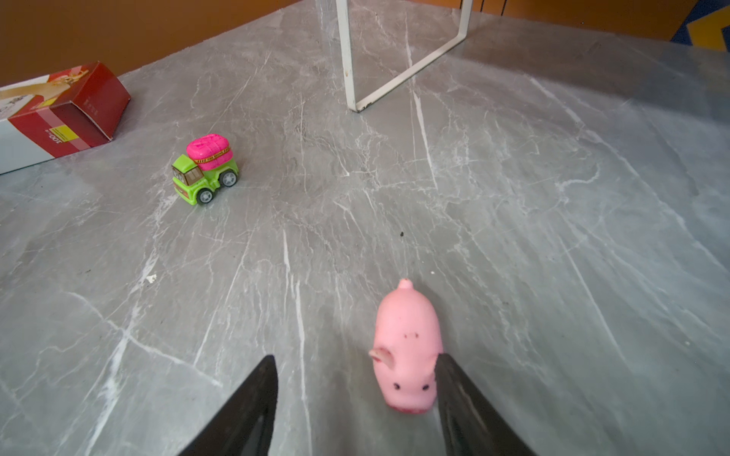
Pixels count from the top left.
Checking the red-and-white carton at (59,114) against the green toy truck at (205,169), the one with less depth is the green toy truck.
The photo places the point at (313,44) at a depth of 38.1 centimeters.
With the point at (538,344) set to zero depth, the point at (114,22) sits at 28.9 centimeters.
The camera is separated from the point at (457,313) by 13.7 centimeters.
